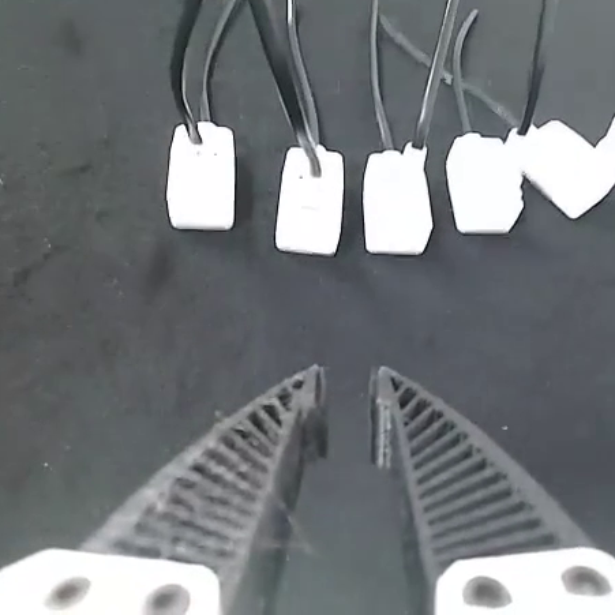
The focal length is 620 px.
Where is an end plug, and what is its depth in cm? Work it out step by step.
Position in the image: (569, 165)
Endpoints: (577, 132), (586, 212)
Size in the image = sqrt((586 - 577)**2 + (212 - 132)**2) = 81 px
Physical size ~ 4.3 cm
Distance from the camera = focal length * physical size / size in the image = 620 * 4.3 / 81 = 32.9 cm
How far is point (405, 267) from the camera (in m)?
0.292
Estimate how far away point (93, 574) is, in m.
0.074
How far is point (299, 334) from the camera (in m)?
0.271
